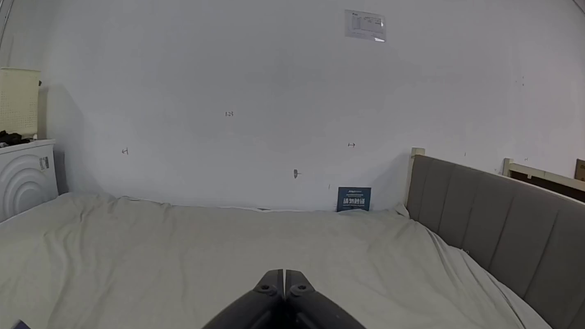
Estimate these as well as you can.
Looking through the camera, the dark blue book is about 1175 mm away.
